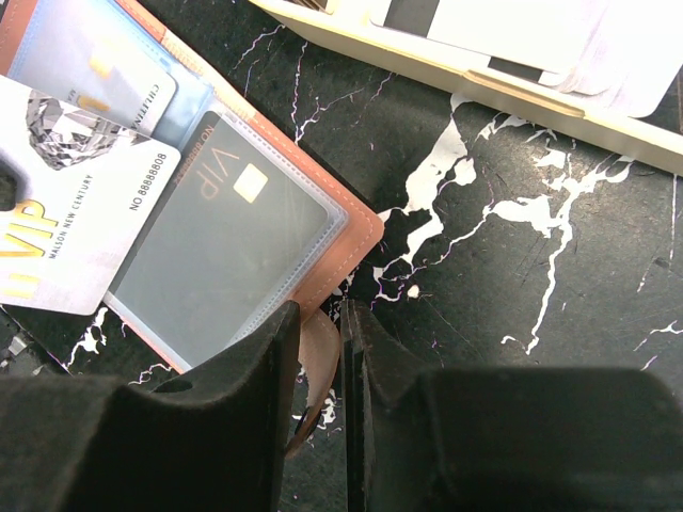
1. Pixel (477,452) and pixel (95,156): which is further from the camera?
pixel (95,156)
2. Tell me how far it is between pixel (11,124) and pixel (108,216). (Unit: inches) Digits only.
1.5
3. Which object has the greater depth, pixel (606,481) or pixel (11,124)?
pixel (11,124)
